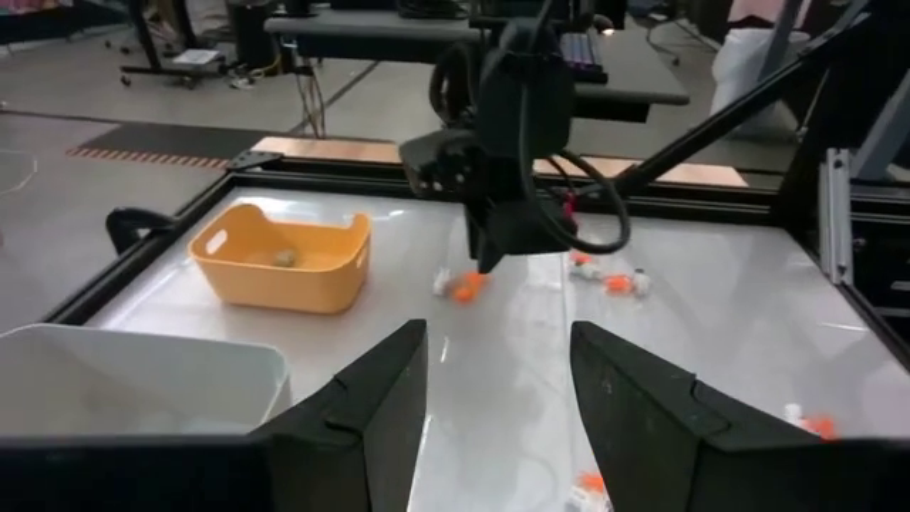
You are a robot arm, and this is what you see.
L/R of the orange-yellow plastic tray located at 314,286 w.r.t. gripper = Left
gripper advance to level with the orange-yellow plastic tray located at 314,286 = 26.6 centimeters
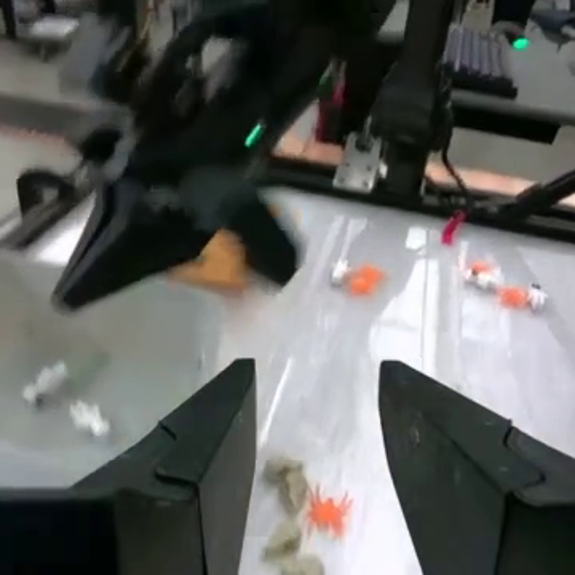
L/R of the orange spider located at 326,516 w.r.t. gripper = Right
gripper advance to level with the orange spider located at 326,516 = 15.8 centimeters
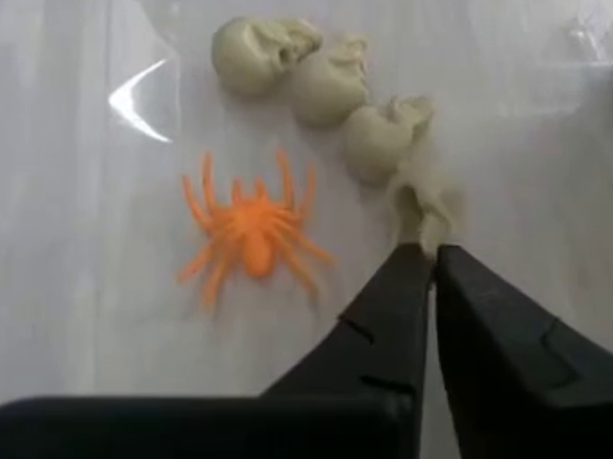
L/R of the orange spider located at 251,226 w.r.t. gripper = Left
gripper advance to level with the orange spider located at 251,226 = 0.7 centimeters
